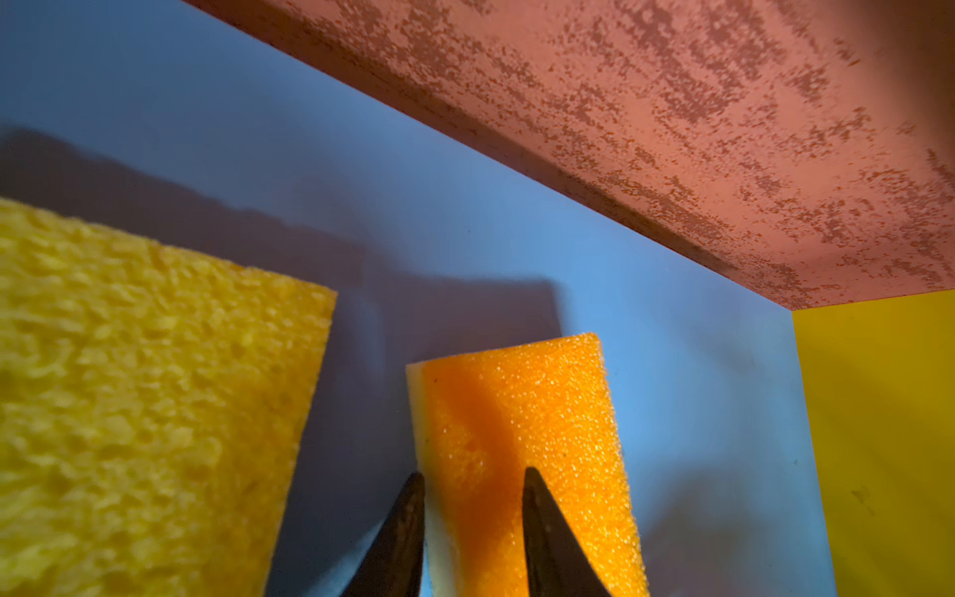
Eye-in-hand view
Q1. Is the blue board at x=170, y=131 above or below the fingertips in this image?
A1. In the image, the blue board at x=170, y=131 is above the fingertips.

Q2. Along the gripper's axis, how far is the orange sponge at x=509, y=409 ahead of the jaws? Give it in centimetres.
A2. 1.3 centimetres forward.

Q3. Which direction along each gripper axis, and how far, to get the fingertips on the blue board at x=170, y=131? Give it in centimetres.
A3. The gripper should go 8.0 centimetres left, 8.4 centimetres up and 3.4 centimetres forward.

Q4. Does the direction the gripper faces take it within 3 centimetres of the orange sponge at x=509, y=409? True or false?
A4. True.

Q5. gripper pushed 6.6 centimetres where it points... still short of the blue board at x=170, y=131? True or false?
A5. False.

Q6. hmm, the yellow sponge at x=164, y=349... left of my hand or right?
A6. It's left for the yellow sponge at x=164, y=349.

